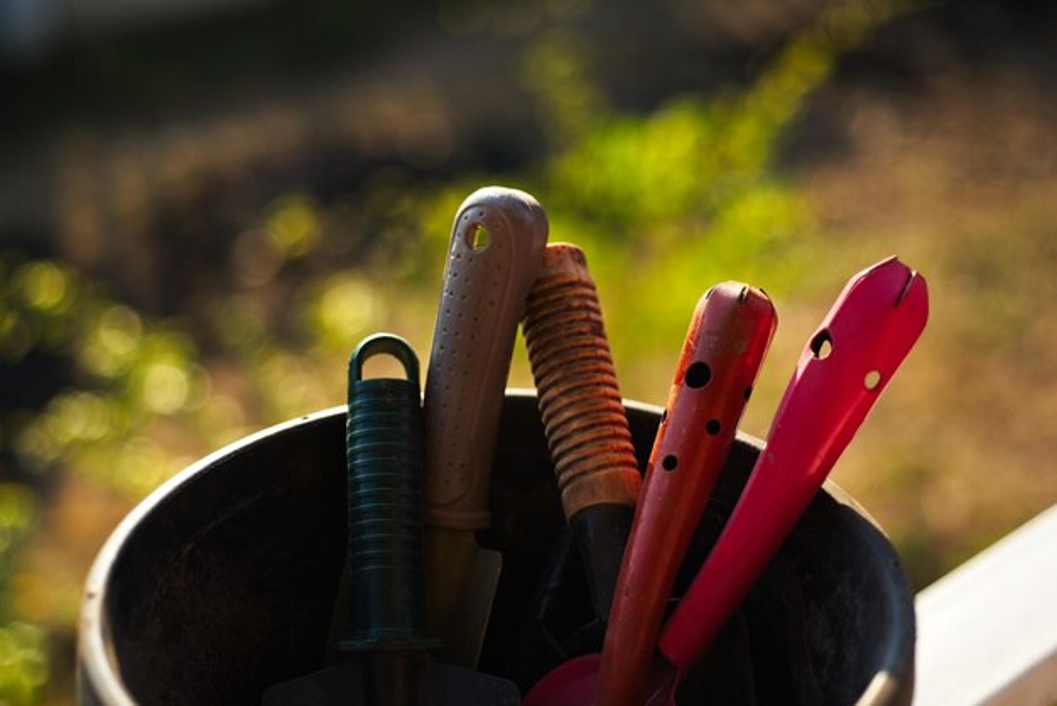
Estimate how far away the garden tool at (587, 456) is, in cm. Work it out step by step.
Edge pixels: (552, 243), (604, 622)
Physical size across the line of sight ~ 14.5 cm
Size in the image = sqrt((604 - 552)**2 + (622 - 243)**2) = 383 px
Focal length ~ 2700 px
Depth = focal length * physical size / size in the image = 2700 * 14.5 / 383 = 102.2 cm
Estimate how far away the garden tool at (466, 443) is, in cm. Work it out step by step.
Edge pixels: (514, 189), (445, 654)
Physical size across the line of sight ~ 17.9 cm
Size in the image = sqrt((514 - 445)**2 + (654 - 189)**2) = 470 px
Depth = focal length * physical size / size in the image = 2700 * 17.9 / 470 = 102.8 cm
